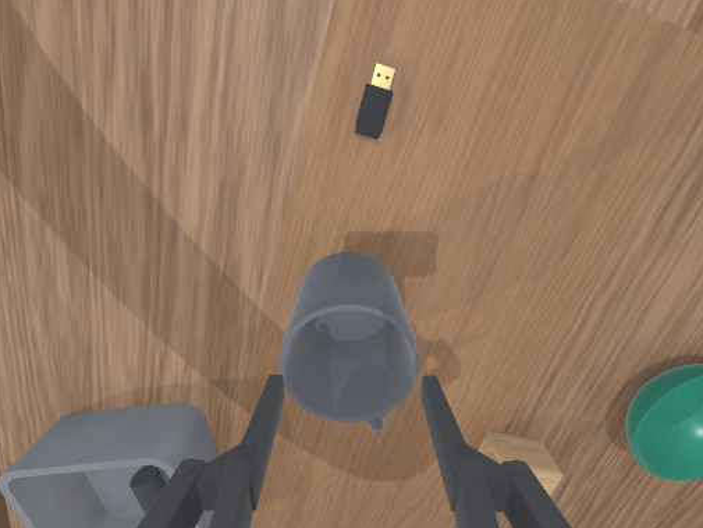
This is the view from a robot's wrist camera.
The actual distance between the mug located at (348, 344) and the USB stick located at (375, 102) is close to 6.8 inches.
Between the bin located at (103, 449) and the USB stick located at (375, 102), the one that lies farther from the camera is the bin.
Seen from the camera, the mug located at (348, 344) lies at a depth of 10.4 inches.
The Euclidean distance from the surface at (269, 145) to the bowl located at (670, 424) measures 16.5 inches.
